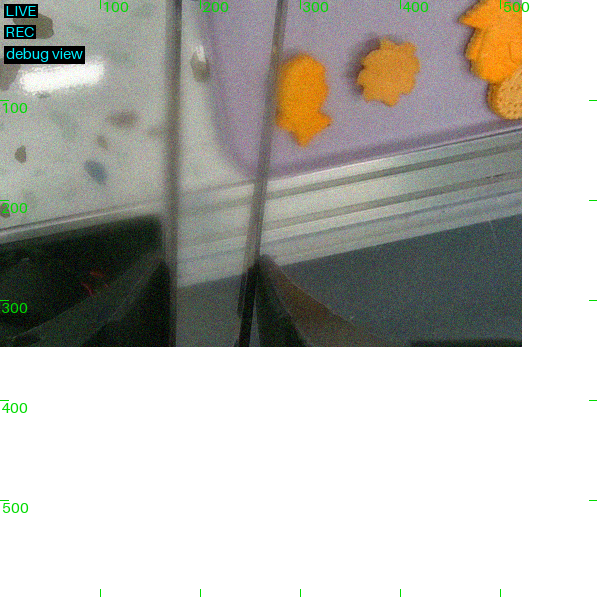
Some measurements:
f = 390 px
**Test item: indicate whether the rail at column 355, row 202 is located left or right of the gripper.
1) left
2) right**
2)

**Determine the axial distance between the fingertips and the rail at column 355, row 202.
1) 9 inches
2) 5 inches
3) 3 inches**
2)

